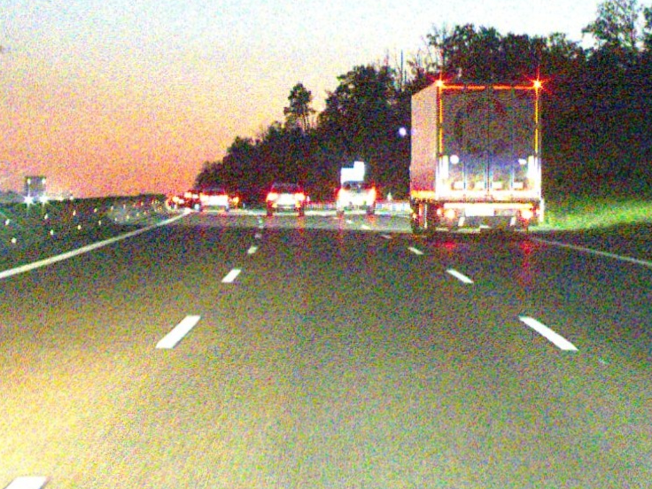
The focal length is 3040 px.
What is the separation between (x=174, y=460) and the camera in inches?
595

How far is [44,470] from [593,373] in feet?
25.0

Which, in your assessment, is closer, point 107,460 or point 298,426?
point 107,460

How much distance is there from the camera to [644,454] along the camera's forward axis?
15349 millimetres

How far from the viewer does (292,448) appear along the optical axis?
51.0 feet

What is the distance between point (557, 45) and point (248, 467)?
59912 millimetres

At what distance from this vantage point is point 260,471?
14513 millimetres

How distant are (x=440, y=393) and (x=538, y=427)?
240 cm

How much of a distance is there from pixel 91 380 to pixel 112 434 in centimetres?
399

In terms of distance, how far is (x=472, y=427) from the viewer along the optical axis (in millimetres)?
16953

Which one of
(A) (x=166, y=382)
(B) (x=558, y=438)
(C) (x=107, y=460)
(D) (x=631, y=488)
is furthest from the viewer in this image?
(A) (x=166, y=382)

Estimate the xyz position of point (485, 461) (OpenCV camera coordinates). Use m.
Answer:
(0.78, 1.06, 14.93)

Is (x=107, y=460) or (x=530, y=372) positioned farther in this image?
(x=530, y=372)

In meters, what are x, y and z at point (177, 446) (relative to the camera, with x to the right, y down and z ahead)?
(-0.76, 1.03, 15.70)

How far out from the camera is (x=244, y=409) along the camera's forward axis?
17.9m

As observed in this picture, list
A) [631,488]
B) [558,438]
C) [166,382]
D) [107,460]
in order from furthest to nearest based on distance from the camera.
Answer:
1. [166,382]
2. [558,438]
3. [107,460]
4. [631,488]

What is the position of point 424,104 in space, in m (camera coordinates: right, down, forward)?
(2.41, -3.39, 74.18)

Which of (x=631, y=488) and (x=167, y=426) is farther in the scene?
(x=167, y=426)

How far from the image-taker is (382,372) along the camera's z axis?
840 inches

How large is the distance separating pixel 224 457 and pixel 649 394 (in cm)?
452

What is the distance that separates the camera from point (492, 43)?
74.1 meters

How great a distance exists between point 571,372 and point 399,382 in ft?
5.29

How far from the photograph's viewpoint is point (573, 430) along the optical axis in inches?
655
